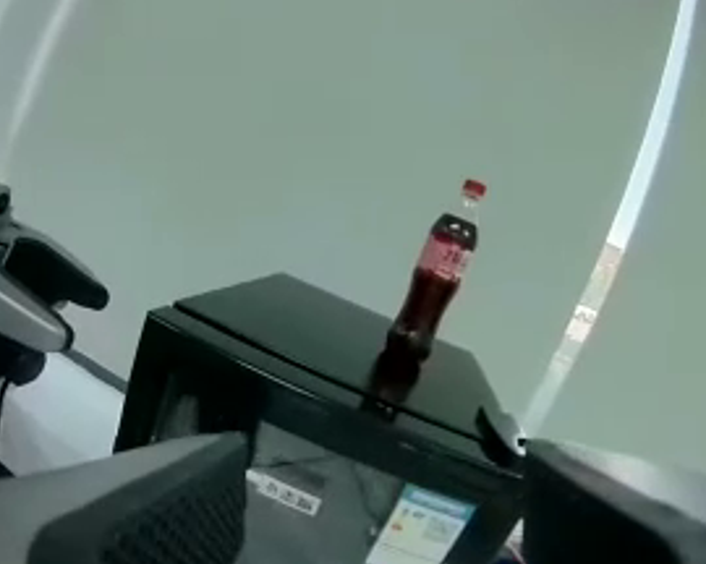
<question>If I'm looking through this camera, how far away is point [555, 178]?
A: 31.9 cm
B: 52.7 cm
C: 86.9 cm</question>
<answer>C: 86.9 cm</answer>
<question>Of point [24, 131] and point [291, 520], which sits deeper in the scene?
A: point [291, 520]
B: point [24, 131]</question>
<answer>B: point [24, 131]</answer>
<question>How far does point [581, 387] sit from point [607, 317]?
A: 4.8 cm
B: 9.7 cm
C: 19.6 cm</question>
<answer>C: 19.6 cm</answer>
<question>Camera-to-point [563, 387] range?
A: 92.8 cm
B: 203.9 cm
C: 448.1 cm</question>
<answer>A: 92.8 cm</answer>
<question>What's the camera depth reading for point [513, 392]?
A: 202.9 cm
B: 95.9 cm</question>
<answer>B: 95.9 cm</answer>
<question>Between point [513, 392] and point [555, 178], how far is it?
A: 55.4 cm
B: 80.8 cm
C: 38.1 cm</question>
<answer>A: 55.4 cm</answer>
<question>From the camera, how far is point [607, 317]?
A: 179.9 cm
B: 88.6 cm</question>
<answer>B: 88.6 cm</answer>
<question>Looking at this photo, what's the depth of point [581, 387]?
A: 92.0 cm
B: 169.0 cm
C: 50.1 cm</question>
<answer>A: 92.0 cm</answer>
